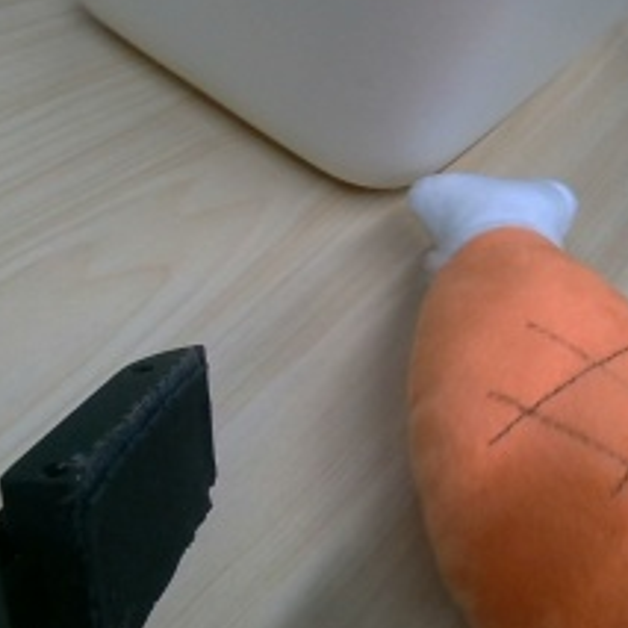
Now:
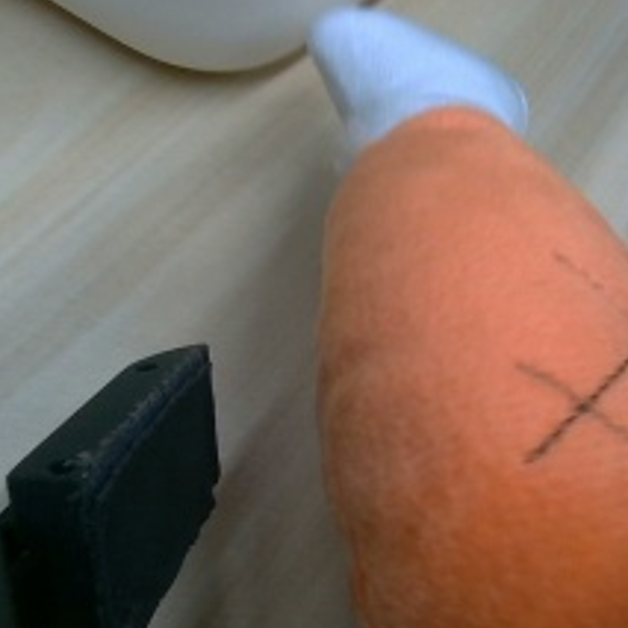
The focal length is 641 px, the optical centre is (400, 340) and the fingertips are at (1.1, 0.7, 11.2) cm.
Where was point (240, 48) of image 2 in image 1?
[390, 173]
